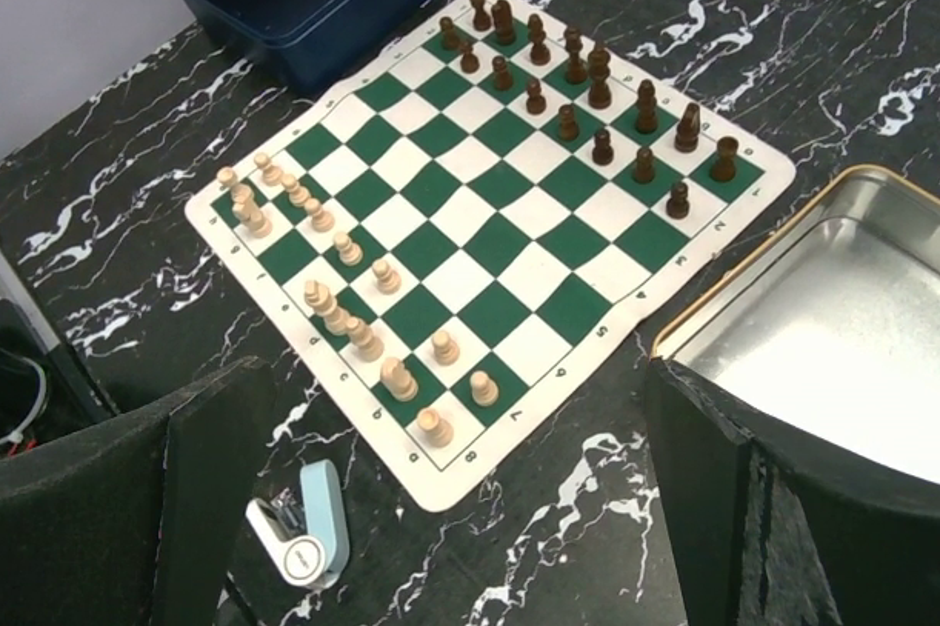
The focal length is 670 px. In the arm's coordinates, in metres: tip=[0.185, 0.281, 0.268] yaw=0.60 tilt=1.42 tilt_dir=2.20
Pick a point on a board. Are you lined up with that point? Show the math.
Board: pixel (539, 253)
Where the gripper would land if lowered vertically: (563, 560)
Gap right in the image ≈ -0.002 m
Gap up in the image ≈ 0.195 m
Image right, in the arm's axes = (cos(yaw), sin(yaw)) = (cos(0.60), sin(0.60)) = (0.825, 0.565)
Image up, in the arm's axes = (-sin(yaw), cos(yaw)) = (-0.565, 0.825)
Move = gap right · image right + gap up · image up = -0.002 · (0.825, 0.565) + 0.195 · (-0.565, 0.825) = (-0.112, 0.160) m
Goal = tip + move = (0.185, 0.281) + (-0.112, 0.160) = (0.073, 0.441) m
Distance to move = √((-0.112)² + 0.160²) = 0.195 m
Lined up (within 0.02 m)? 0.195 ≥ 0.02, so no
